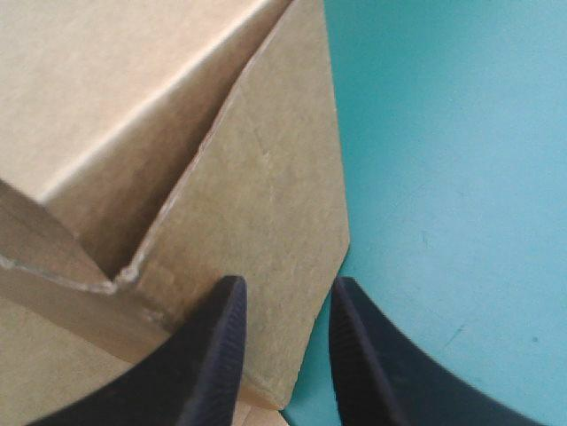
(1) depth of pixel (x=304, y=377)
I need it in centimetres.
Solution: 25.3 cm from the camera.
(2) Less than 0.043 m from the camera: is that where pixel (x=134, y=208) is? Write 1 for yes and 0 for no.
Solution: 0
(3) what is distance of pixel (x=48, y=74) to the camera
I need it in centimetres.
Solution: 9.7 cm from the camera.
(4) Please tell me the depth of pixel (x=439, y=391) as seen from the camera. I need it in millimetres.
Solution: About 69 mm.
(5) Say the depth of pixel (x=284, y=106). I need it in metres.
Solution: 0.129 m.
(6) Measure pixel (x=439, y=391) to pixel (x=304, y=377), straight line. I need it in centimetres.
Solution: Somewhere around 19.9 cm.
